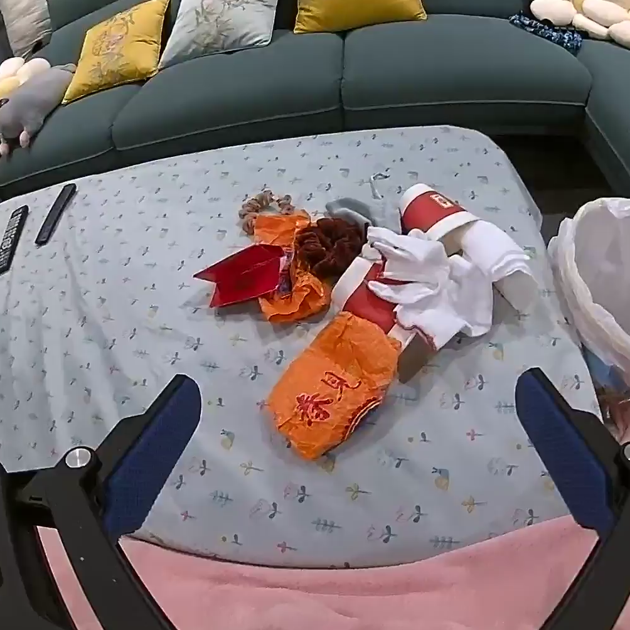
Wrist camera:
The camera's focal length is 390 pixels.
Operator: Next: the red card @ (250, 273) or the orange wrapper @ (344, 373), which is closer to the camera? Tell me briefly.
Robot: The orange wrapper is in front.
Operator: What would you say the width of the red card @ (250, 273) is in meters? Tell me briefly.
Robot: I'd put it at 0.053 metres.
